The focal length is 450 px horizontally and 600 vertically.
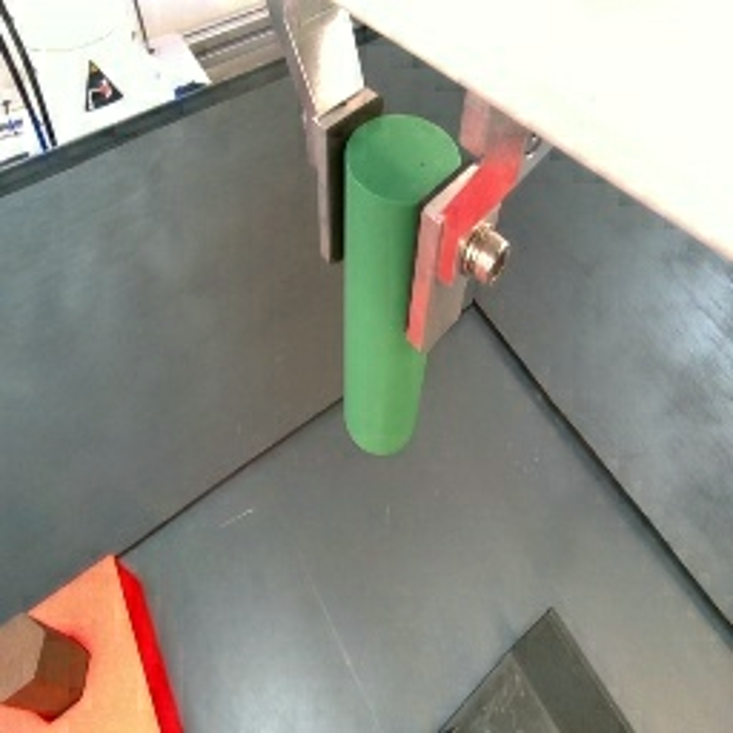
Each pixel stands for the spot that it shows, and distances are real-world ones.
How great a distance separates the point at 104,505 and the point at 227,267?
0.546 feet

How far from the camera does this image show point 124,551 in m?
0.351

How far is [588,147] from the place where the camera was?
0.068 m

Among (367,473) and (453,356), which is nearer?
(367,473)

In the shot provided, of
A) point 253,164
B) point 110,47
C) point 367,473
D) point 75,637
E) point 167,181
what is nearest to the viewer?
point 75,637

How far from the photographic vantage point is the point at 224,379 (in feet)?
1.204

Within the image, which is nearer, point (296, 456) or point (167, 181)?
point (167, 181)

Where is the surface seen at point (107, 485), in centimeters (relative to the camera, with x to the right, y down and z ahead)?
(-19.1, 6.6, 33.9)

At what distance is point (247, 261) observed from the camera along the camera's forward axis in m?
0.363

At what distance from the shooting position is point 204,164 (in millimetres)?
342

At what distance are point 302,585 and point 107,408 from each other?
0.586 ft

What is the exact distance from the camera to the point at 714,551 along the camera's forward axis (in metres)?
0.342

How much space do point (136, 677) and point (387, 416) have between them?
21.7 centimetres

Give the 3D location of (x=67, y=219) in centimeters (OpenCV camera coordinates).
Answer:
(-20.2, -7.9, 30.9)

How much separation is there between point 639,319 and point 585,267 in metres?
0.057

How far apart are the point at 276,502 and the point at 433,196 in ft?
0.963

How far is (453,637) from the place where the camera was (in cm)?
33.6

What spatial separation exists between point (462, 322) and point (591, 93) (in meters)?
0.409

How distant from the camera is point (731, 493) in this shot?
33.8cm

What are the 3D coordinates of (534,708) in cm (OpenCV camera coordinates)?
(12.3, 17.8, 31.1)

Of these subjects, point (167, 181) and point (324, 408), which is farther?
point (324, 408)

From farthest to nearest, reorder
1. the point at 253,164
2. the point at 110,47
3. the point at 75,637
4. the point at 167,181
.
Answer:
the point at 110,47 > the point at 253,164 > the point at 167,181 > the point at 75,637

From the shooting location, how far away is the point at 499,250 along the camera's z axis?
0.385ft
